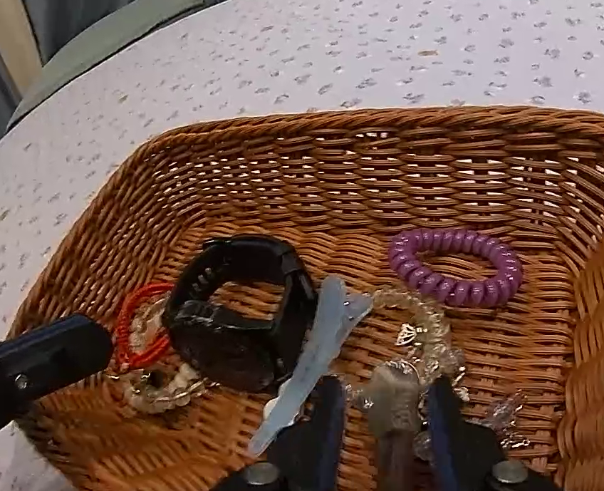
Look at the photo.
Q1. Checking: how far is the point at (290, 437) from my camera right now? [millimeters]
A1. 90 millimetres.

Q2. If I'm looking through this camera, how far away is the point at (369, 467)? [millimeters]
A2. 136 millimetres.

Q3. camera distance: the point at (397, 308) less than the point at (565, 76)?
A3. Yep.

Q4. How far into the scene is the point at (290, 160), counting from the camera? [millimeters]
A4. 224 millimetres.

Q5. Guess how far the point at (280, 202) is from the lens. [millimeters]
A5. 240 millimetres.

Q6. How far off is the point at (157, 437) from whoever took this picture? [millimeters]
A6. 173 millimetres.

